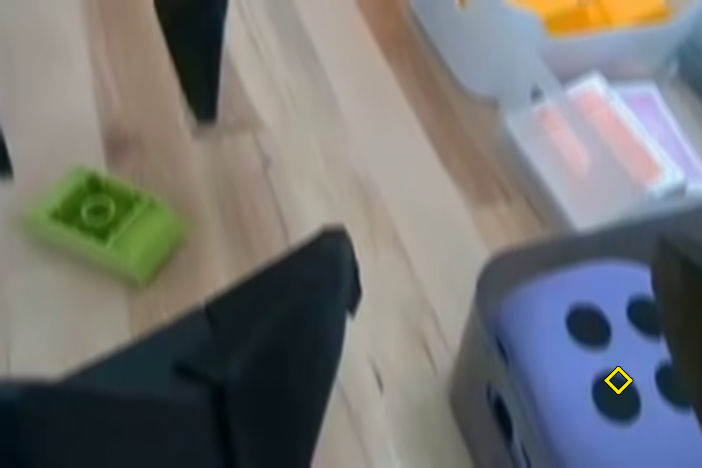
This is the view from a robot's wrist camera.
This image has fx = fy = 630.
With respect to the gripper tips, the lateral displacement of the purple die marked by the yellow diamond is 4.8 cm to the right.
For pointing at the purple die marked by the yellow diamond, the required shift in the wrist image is down.
